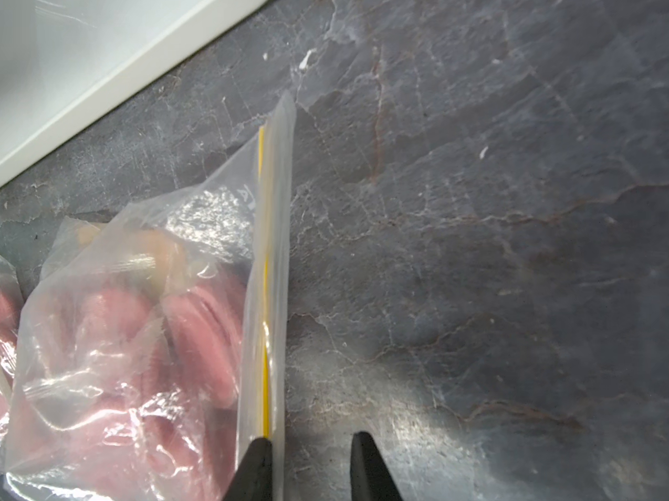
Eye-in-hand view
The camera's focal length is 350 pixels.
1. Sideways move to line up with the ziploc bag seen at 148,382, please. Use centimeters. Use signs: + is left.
6.6
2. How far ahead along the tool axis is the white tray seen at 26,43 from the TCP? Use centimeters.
20.3
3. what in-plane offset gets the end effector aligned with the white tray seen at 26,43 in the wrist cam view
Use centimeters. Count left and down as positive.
18.6, -10.5
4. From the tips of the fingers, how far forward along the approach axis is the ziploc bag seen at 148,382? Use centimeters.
4.6
